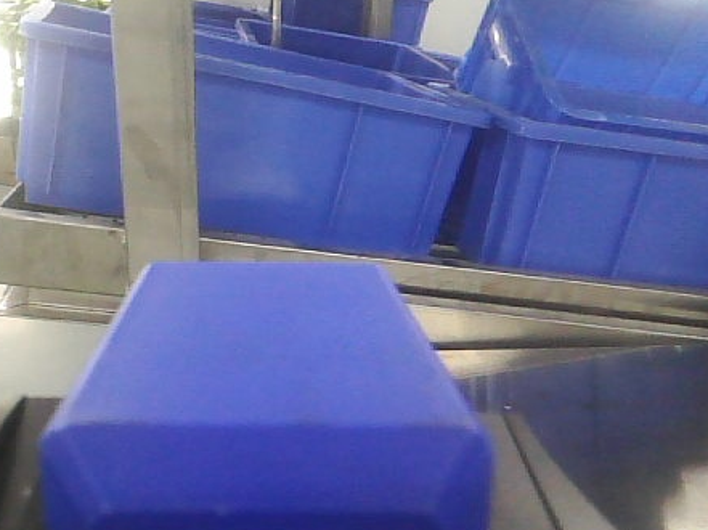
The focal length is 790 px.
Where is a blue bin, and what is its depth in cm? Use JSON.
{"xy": [268, 511], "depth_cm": 7.1}
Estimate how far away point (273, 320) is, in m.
0.104
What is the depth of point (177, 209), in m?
0.670
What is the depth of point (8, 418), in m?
0.104
